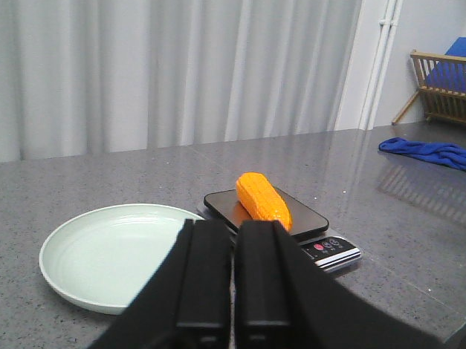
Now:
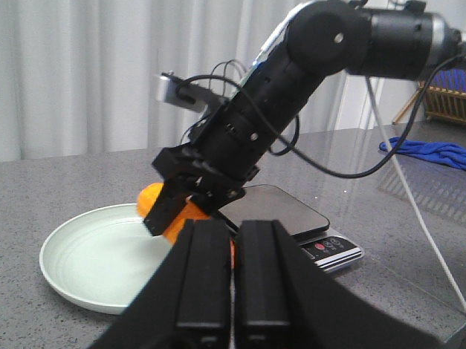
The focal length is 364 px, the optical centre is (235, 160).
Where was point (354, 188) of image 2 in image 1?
[354, 188]
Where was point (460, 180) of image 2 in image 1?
[459, 181]
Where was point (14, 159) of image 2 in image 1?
[14, 159]
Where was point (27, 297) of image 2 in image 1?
[26, 297]
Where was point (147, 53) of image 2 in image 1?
[147, 53]
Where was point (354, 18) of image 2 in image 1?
moved
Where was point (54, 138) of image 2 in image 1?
[54, 138]
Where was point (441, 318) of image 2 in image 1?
[440, 318]
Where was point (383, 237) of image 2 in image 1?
[382, 238]
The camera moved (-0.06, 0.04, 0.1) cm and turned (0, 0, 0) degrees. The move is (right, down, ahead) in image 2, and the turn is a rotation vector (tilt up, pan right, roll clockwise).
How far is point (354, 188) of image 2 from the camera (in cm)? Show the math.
In image 1: (354, 188)
Lens distortion: small
With the camera's turn undone = (354, 188) rotated by (0, 0, 0) degrees = (354, 188)
Shift in x = 354 - 354 = 0 px, too small to triangulate
Depth ≈ 71.5 cm
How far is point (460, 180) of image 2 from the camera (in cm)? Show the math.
In image 1: (459, 181)
Lens distortion: small
With the camera's turn undone = (459, 181) rotated by (0, 0, 0) degrees = (459, 181)
Shift in x = 459 - 460 = -1 px, too small to triangulate
Depth ≈ 82.6 cm
